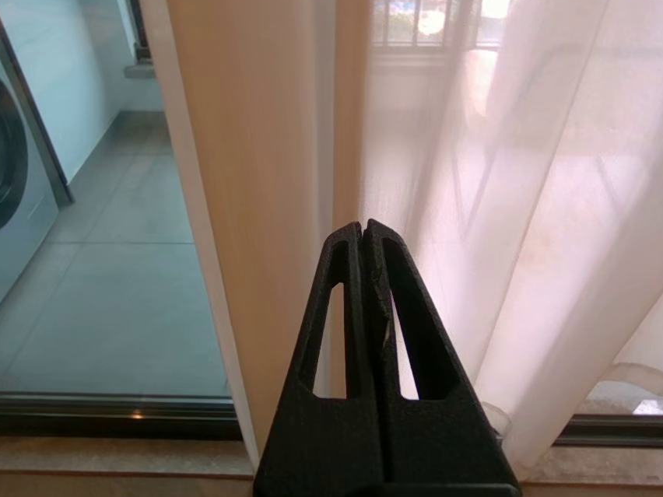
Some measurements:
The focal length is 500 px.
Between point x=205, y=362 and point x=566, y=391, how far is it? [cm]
83.4
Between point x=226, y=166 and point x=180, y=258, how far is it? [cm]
100.9
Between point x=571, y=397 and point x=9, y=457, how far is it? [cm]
114.8
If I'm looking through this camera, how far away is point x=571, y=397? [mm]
832
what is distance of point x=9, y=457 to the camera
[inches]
41.9
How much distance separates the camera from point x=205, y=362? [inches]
49.9
